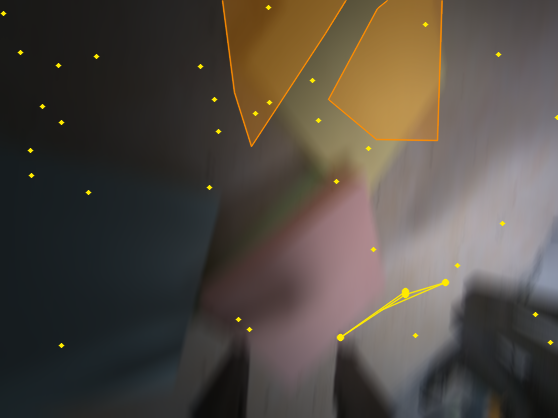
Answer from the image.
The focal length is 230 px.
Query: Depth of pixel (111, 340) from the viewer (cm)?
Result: 7.3 cm
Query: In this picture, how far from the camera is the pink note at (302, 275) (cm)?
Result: 9.1 cm
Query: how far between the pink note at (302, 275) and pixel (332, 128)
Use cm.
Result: 5.3 cm
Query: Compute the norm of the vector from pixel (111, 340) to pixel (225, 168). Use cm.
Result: 6.3 cm
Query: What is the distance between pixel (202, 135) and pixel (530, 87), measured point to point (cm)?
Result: 25.9 cm
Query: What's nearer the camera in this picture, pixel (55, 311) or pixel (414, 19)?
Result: Pixel (55, 311)
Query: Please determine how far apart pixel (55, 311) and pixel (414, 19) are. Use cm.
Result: 14.6 cm
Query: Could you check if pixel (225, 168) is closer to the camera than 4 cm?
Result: No
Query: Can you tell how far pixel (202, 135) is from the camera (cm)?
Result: 7.5 cm
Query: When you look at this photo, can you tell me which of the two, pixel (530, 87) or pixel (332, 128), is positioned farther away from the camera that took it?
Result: Pixel (530, 87)
